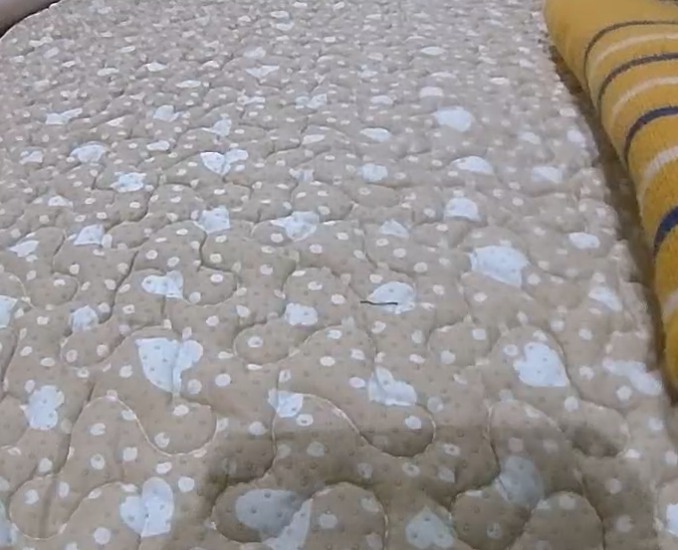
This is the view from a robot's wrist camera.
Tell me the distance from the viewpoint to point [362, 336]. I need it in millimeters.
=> 148 mm.
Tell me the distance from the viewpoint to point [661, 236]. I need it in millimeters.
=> 145 mm.
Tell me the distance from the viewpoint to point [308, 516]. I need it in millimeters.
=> 110 mm.
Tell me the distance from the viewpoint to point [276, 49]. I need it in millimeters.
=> 323 mm.
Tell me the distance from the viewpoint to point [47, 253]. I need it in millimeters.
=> 176 mm.
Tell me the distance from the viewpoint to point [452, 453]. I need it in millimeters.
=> 122 mm.
